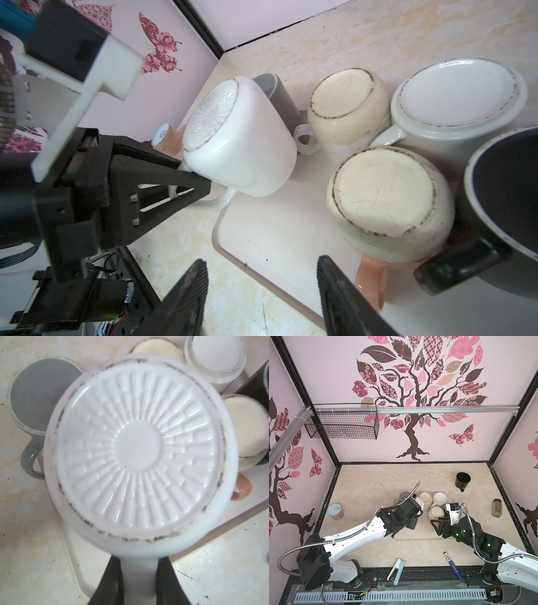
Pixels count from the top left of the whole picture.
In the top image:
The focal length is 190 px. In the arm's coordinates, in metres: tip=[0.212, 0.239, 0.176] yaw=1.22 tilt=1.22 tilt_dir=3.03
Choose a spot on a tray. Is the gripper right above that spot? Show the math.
Tray: at (262, 232)
Where the gripper would land: (343, 294)
Error right in the picture: about -0.098 m
Error up in the picture: about 0.080 m
Picture right, in the arm's axes = (cos(yaw), sin(yaw)) = (cos(1.22), sin(1.22)) = (0.344, 0.939)
Picture up, in the arm's axes = (-sin(yaw), cos(yaw)) = (-0.939, 0.344)
Move = error right * picture right + error up * picture up = -0.098 * (0.344, 0.939) + 0.080 * (-0.939, 0.344) = (-0.109, -0.065) m
Goal = tip + move = (0.212, 0.239) + (-0.109, -0.065) = (0.103, 0.174) m
Length of the move = sqrt((-0.109)^2 + (-0.065)^2) = 0.127 m
Lined up (within 0.02 m)? 0.127 >= 0.02, so no
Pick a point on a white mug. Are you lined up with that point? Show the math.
White mug: at (242, 139)
Where the gripper would land: (343, 294)
Error right in the picture: about -0.008 m
Error up in the picture: about 0.081 m
Picture right, in the arm's axes = (cos(yaw), sin(yaw)) = (cos(1.22), sin(1.22)) = (0.344, 0.939)
Picture up, in the arm's axes = (-sin(yaw), cos(yaw)) = (-0.939, 0.344)
Move = error right * picture right + error up * picture up = -0.008 * (0.344, 0.939) + 0.081 * (-0.939, 0.344) = (-0.079, 0.020) m
Goal = tip + move = (0.212, 0.239) + (-0.079, 0.020) = (0.133, 0.259) m
Length of the move = sqrt((-0.079)^2 + 0.020^2) = 0.081 m
Lined up (within 0.02 m)? 0.081 >= 0.02, so no
